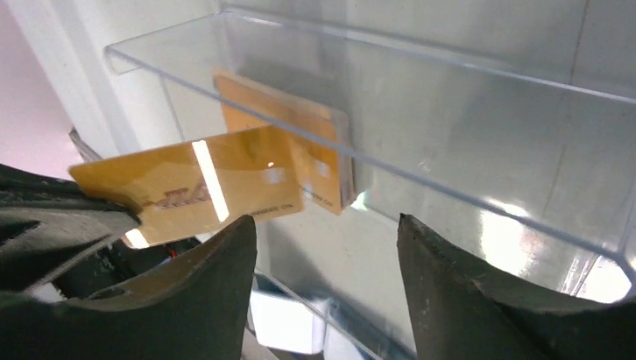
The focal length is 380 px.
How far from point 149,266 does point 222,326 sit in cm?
47.1

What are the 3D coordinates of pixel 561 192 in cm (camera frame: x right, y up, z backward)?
(8.2, -0.4, -12.4)

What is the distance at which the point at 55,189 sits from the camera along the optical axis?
15.4 cm

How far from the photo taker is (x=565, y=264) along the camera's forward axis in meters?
0.14

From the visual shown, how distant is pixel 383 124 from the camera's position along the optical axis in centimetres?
16.3

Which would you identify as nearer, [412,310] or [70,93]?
[412,310]

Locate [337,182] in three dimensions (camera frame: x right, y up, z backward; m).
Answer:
(0.009, -0.001, -0.178)

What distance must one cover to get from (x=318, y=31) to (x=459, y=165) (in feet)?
0.27

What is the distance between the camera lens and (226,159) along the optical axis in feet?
0.54

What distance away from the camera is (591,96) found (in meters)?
0.10

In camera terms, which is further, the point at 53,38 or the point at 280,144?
the point at 53,38

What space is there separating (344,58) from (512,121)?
0.07 metres

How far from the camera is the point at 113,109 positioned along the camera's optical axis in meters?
0.43

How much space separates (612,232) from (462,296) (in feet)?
0.26

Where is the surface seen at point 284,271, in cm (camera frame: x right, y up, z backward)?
(-2.9, -7.9, -32.9)

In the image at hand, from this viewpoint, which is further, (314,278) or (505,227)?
(314,278)

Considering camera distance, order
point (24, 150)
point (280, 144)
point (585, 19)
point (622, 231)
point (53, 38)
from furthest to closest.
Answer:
point (24, 150) > point (53, 38) > point (280, 144) > point (622, 231) > point (585, 19)

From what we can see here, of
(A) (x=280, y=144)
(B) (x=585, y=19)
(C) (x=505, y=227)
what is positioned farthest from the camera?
(A) (x=280, y=144)

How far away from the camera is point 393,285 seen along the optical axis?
22.4 centimetres

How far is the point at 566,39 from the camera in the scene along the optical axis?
101mm

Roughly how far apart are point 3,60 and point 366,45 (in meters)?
0.67

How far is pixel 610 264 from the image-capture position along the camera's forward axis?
0.12 metres

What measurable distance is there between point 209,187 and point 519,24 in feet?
0.43
